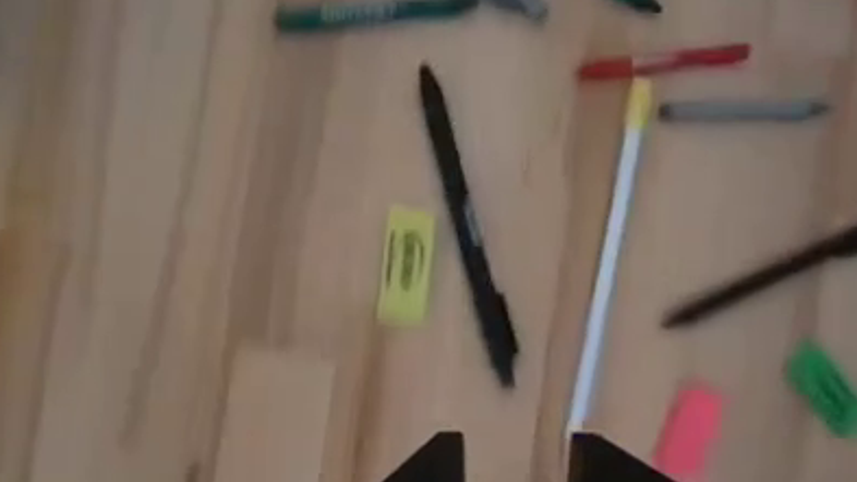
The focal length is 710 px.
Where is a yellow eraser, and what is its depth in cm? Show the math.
Location: (408, 247)
Opposite edges: (400, 326), (413, 211)
Span in the image = √((413 − 400)² + (326 − 211)²) = 116 px
Physical span ≈ 5.0 cm
Depth = focal length × physical span / span in the image = 710 × 5.0 / 116 = 30.6 cm
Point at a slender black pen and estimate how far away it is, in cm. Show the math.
Location: (491, 308)
Opposite edges: (420, 71), (514, 385)
Span in the image = √((514 − 420)² + (385 − 71)²) = 328 px
Physical span ≈ 14.2 cm
Depth = focal length × physical span / span in the image = 710 × 14.2 / 328 = 30.7 cm
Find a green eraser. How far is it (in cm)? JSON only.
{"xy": [821, 384], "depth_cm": 34.6}
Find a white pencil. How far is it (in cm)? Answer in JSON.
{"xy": [642, 90], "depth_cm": 32.5}
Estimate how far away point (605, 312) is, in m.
0.324
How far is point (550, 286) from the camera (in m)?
0.320
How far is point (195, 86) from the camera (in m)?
0.288
